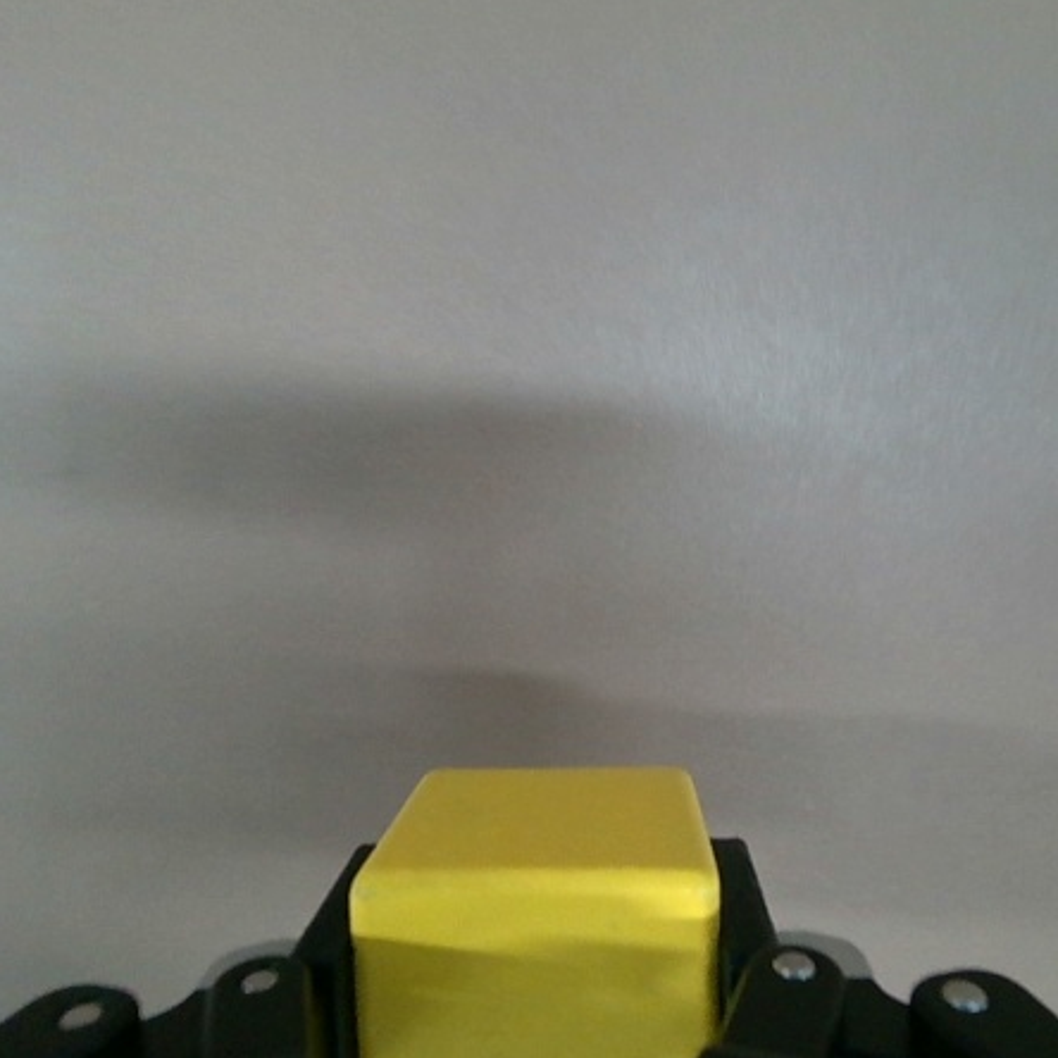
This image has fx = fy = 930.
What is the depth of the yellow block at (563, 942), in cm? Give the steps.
Real span: about 4.8 cm
Opposite edges: (356, 942), (713, 942)
Span in the image = 713 - 356 = 357 px
Depth = focal length * real span / span in the image = 930 * 4.8 / 357 = 12.5 cm
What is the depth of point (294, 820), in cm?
23.8
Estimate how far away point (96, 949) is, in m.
0.244
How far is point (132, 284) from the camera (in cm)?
21.7
